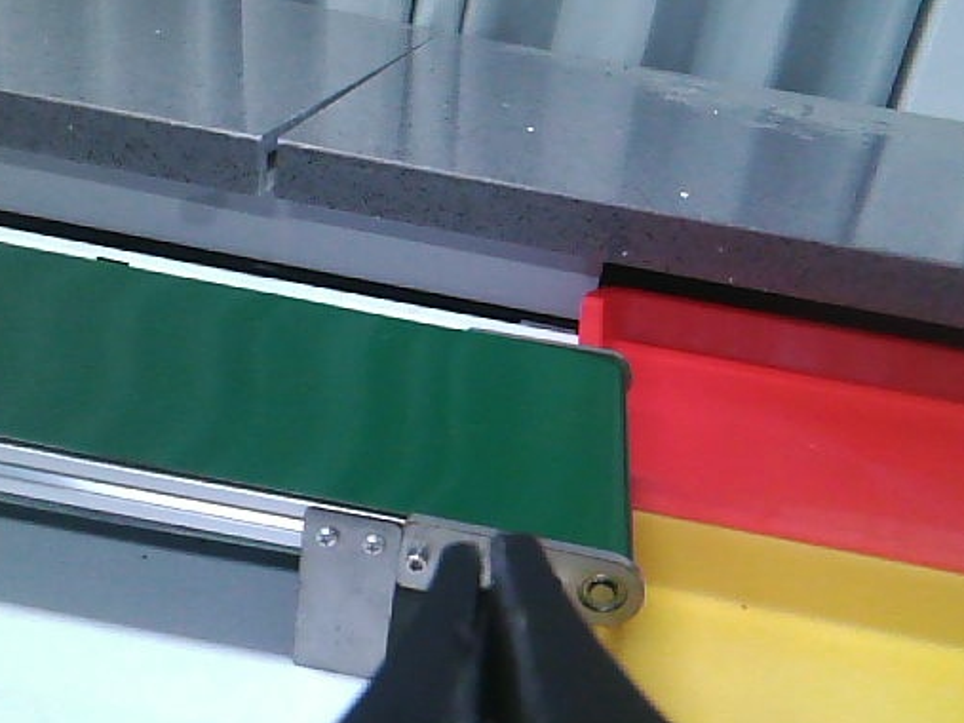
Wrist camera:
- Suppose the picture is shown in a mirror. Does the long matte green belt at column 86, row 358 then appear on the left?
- No
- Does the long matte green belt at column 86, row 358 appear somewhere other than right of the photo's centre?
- Yes
